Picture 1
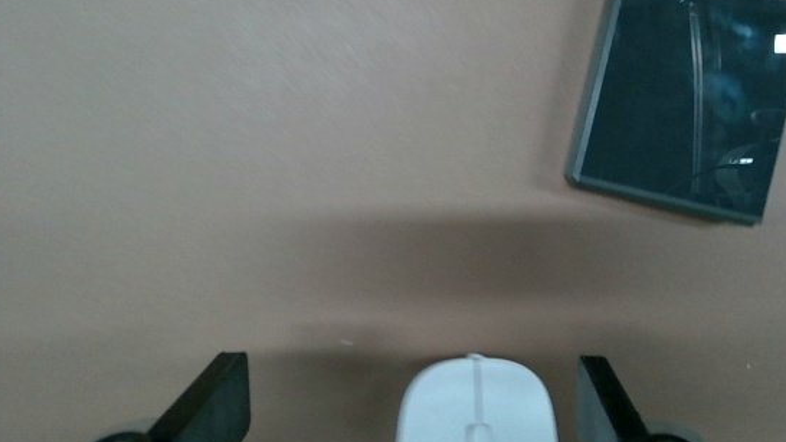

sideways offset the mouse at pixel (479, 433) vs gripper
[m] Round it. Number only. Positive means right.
0.02
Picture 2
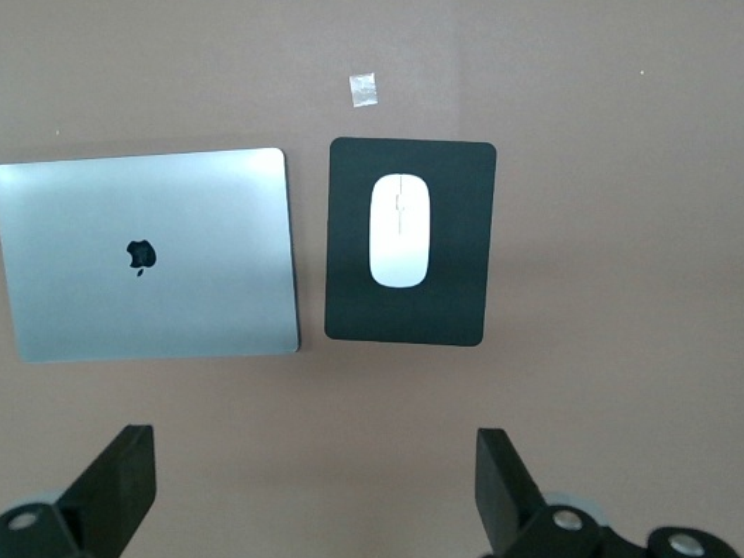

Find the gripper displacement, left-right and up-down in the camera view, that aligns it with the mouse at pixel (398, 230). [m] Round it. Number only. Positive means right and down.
[0.06, -0.03]
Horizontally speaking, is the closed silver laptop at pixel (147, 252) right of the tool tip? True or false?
false
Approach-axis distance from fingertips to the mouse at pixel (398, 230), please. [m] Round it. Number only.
0.39
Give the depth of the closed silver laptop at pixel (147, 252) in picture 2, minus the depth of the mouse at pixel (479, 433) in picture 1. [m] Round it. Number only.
0.37
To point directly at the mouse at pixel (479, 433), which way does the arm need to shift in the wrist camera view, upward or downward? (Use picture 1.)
down
